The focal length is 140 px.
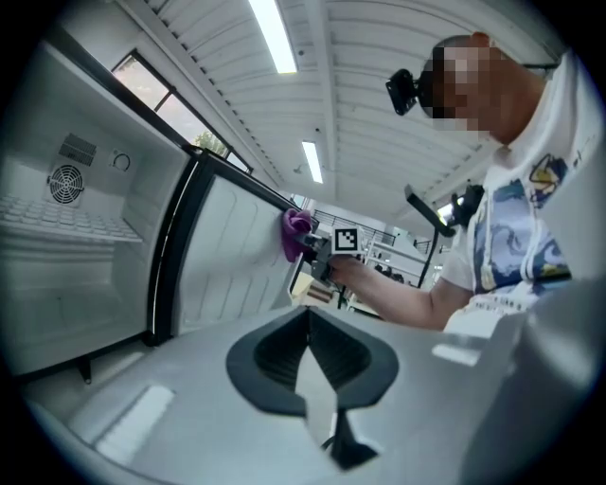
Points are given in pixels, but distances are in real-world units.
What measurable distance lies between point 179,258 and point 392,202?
12.052 ft

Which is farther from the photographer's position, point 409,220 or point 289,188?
point 289,188

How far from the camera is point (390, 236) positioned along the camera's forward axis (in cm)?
395.9

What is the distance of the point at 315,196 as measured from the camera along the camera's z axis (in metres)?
3.990

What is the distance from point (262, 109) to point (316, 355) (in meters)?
2.684

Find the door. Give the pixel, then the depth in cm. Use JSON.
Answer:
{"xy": [238, 256], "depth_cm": 30.6}

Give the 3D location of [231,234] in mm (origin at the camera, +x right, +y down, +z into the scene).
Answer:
(-155, -7, 278)

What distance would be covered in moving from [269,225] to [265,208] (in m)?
0.046

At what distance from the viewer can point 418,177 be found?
188.2cm

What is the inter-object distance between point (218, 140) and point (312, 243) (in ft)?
10.408

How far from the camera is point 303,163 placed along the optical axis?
2.901 meters

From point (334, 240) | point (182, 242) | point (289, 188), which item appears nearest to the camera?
point (182, 242)

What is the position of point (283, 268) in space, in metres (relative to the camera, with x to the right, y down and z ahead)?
(-0.070, 0.096, 0.437)

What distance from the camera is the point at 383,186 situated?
2.552 meters

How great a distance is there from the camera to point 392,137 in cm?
143.7

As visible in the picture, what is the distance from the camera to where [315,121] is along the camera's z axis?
168.8 centimetres

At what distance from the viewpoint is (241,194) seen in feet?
0.890

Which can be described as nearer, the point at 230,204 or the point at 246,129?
the point at 230,204

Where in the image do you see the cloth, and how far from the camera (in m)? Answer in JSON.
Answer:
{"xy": [294, 232], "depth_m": 0.366}
